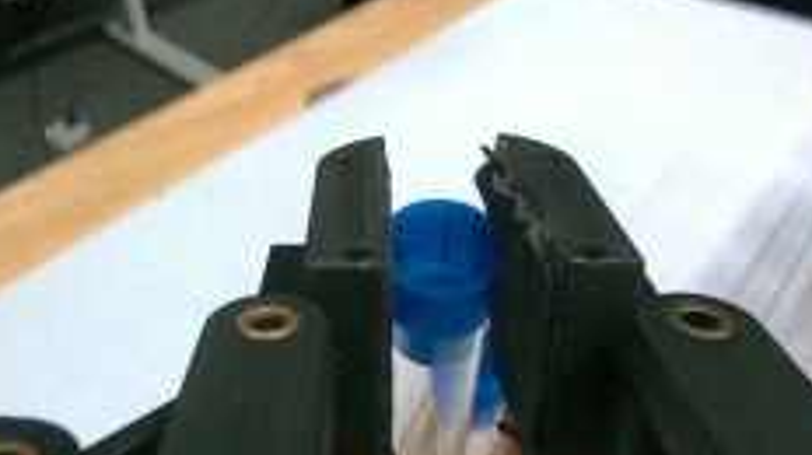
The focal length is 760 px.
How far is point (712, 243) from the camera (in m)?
0.352
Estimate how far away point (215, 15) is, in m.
1.983
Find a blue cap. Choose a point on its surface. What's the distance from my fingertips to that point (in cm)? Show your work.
Where the fingertips would meet: at (432, 230), depth ≈ 11.4 cm
Blue cap: at (442, 229), depth ≈ 9.0 cm
Forward = object depth - fingertip depth = 9.0 - 11.4 = -2.4 cm
Right of the fingertips ≈ -0.1 cm
Down from the fingertips ≈ -0.2 cm
Total distance = √(forward² + right² + down²) = √((-2.4)² + (-0.1)² + (-0.2)²) = 2.4 cm
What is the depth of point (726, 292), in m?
0.327
